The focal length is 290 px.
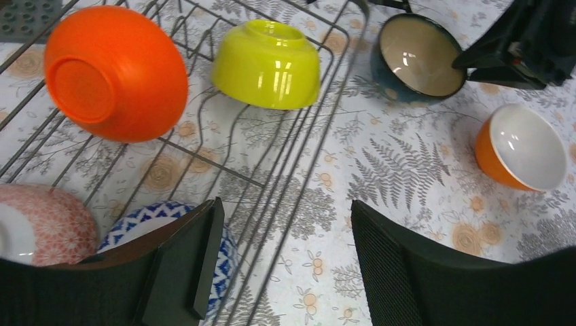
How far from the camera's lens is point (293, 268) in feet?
0.982

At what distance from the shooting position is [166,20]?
14.15 inches

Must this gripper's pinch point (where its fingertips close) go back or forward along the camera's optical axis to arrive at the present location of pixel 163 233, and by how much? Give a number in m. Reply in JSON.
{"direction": "back", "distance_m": 0.053}

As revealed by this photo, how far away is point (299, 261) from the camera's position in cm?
30.3

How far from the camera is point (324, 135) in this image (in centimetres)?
35.9

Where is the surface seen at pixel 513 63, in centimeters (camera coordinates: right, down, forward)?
(23.0, -10.6, 29.7)

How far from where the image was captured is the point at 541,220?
15.65 inches

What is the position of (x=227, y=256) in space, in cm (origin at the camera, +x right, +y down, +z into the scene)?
(-5.0, 7.3, 23.5)

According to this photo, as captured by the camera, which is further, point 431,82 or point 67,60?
point 431,82

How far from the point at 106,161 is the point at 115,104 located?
10.6 cm

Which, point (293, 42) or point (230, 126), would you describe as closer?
point (293, 42)

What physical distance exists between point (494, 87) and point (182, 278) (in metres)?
0.542

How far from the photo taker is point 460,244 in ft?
1.165

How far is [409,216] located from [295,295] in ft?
0.544

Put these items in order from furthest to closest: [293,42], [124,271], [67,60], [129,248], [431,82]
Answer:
[431,82], [293,42], [67,60], [129,248], [124,271]

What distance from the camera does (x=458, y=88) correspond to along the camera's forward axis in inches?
13.65

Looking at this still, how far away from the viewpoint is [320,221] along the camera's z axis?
12.70 inches

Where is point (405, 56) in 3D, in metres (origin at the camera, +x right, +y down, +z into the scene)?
(0.157, -0.147, 0.390)

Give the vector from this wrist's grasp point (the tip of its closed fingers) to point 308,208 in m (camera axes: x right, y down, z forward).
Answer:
(0.024, 0.028, 0.175)

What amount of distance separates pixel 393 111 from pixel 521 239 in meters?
0.237

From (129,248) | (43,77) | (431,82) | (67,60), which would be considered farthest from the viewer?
(431,82)

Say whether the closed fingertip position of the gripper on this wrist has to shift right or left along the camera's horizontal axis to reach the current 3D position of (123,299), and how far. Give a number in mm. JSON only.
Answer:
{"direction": "left", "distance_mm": 33}

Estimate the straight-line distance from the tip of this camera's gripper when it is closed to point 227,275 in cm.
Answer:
11.6

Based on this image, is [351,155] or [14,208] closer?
[14,208]

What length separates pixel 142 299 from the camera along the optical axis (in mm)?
69

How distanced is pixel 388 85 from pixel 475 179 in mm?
182

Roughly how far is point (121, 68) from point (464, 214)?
40.3cm
